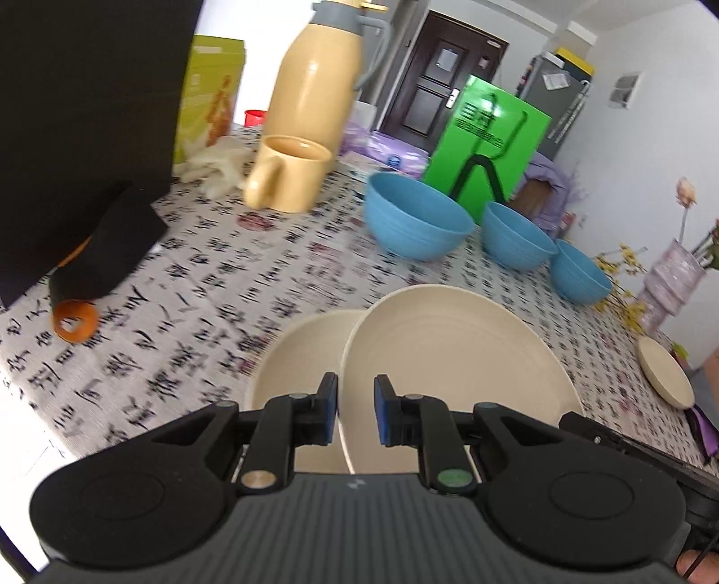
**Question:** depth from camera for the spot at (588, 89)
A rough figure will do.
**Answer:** 2.07 m.

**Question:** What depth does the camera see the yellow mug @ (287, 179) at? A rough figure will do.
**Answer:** 0.38 m.

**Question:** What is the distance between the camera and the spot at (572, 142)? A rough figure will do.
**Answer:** 2.25 m.

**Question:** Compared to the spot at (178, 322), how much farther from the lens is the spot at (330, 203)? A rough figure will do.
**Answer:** 0.24 m.

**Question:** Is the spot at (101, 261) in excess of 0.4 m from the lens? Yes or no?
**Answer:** No.

